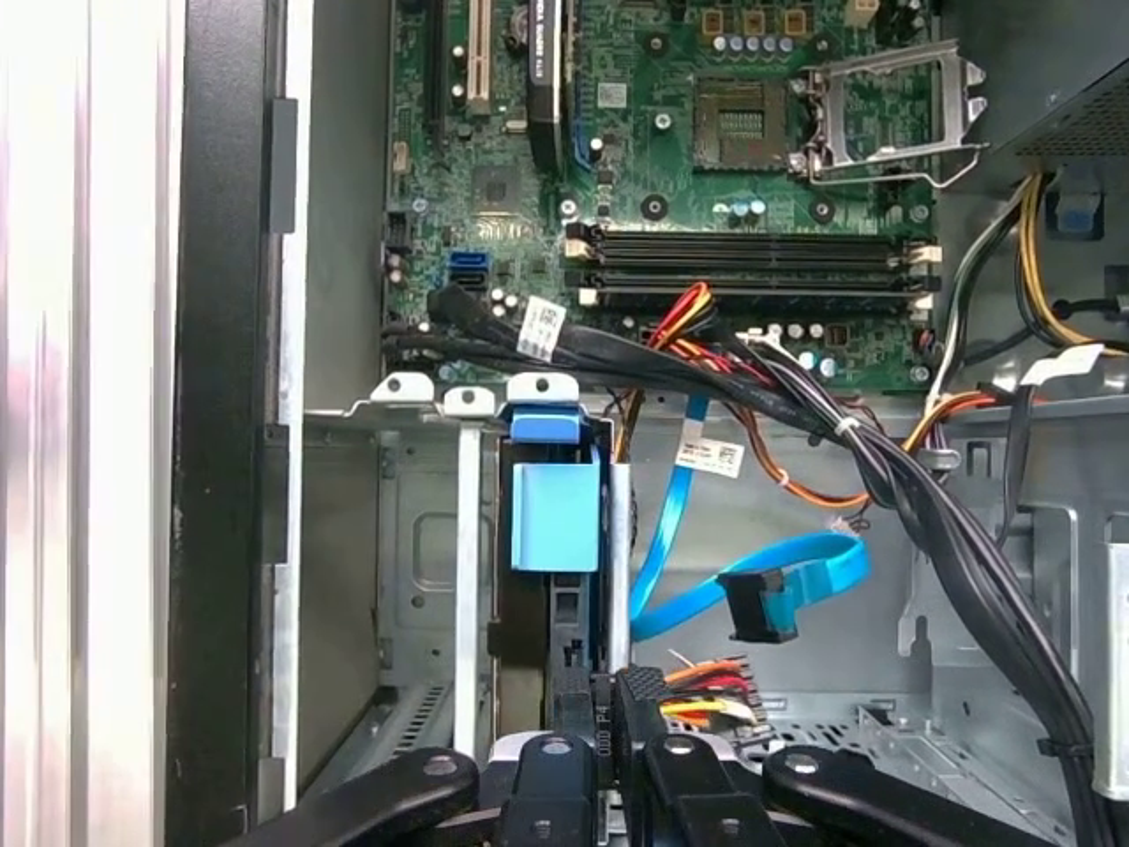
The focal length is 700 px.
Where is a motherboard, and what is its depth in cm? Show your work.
Location: (597, 157)
Edges: (390, 195), (932, 195)
Span in the image = 932 − 390 = 542 px
Actual span ≈ 24.2 cm
Distance from the camera = focal length × actual span / span in the image = 700 × 24.2 / 542 = 31.3 cm
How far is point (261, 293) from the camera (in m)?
0.157
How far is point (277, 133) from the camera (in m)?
0.160
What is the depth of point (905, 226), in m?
0.311
